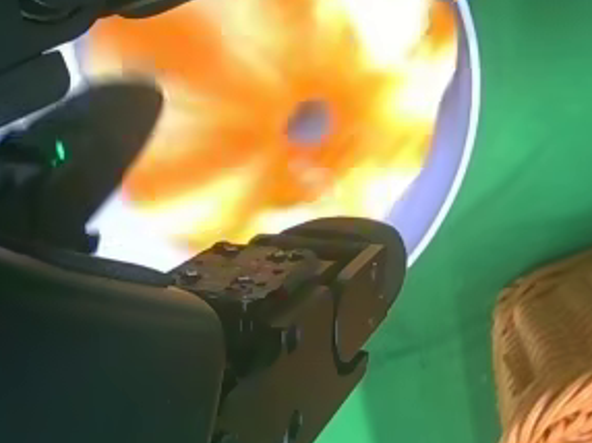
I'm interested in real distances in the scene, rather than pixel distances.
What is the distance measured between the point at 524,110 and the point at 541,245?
63 mm

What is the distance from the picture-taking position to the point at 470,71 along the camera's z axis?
0.803 feet

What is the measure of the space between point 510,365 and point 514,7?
0.13 metres

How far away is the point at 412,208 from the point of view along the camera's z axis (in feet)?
0.89

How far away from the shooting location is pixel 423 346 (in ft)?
1.12

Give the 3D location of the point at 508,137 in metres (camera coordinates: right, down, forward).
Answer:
(0.076, -0.031, 0.294)

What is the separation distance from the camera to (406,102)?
23.6 centimetres

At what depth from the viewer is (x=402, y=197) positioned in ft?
0.87

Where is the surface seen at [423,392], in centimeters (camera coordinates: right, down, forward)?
(5.4, 7.2, 35.9)

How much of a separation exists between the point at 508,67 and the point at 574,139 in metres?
0.04

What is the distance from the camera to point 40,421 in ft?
0.21

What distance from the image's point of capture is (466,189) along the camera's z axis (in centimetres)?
30.3

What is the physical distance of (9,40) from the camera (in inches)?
3.07

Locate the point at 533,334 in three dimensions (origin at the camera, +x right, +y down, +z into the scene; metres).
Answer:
(0.085, 0.040, 0.305)

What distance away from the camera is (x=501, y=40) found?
0.27 meters

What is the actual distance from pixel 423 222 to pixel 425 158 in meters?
0.02
